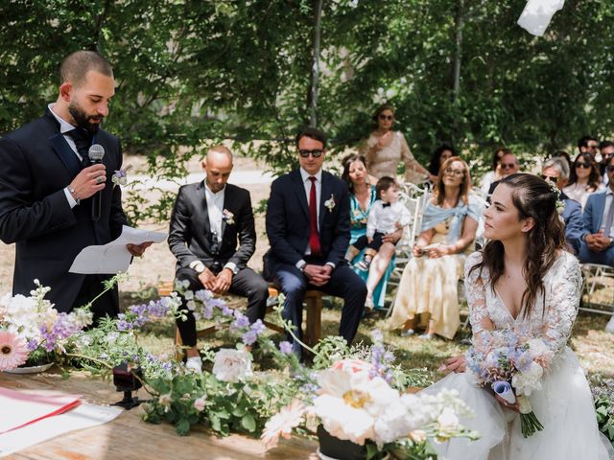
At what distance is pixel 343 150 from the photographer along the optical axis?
8586mm

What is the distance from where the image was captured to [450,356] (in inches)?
249

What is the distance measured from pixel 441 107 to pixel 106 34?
423cm

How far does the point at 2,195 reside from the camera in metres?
3.44

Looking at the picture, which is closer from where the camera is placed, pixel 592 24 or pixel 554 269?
pixel 554 269

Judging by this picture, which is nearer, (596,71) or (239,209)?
(239,209)

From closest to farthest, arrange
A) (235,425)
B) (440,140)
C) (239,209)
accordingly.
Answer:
(235,425) < (239,209) < (440,140)

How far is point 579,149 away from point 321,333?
4803 millimetres

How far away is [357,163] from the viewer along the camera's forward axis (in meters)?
7.42

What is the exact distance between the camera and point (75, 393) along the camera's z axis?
272 centimetres

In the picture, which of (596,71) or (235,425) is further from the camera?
(596,71)

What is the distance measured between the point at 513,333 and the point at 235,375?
5.23 ft

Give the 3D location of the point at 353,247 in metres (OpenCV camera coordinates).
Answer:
(0.46, 0.17, 7.53)

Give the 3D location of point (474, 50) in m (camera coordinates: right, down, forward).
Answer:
(2.11, -2.27, 9.65)

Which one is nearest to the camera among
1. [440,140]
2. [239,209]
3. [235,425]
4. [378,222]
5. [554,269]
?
[235,425]

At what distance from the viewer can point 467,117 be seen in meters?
9.29

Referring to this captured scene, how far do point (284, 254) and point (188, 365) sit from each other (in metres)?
3.62

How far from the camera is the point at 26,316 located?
115 inches

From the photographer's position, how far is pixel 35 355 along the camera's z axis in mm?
2953

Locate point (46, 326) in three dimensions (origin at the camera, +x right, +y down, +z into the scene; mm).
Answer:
(-1007, 373, 2961)

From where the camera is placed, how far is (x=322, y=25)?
7.73 metres

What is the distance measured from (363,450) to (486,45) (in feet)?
27.8

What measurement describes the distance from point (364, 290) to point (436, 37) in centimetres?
432
